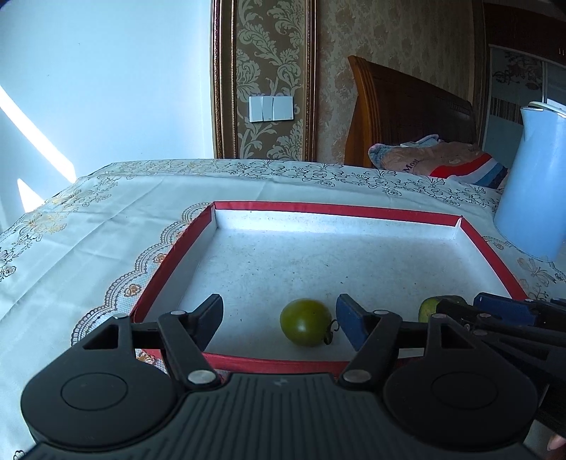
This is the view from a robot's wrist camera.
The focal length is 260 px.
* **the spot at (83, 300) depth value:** 201 millimeters
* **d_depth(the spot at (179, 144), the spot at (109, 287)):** 565 millimeters
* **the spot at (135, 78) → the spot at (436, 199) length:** 862 millimeters
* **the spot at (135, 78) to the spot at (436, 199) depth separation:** 195 millimeters
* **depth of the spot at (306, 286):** 234 millimeters
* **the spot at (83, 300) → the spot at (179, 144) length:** 701 millimeters
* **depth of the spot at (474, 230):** 254 millimeters
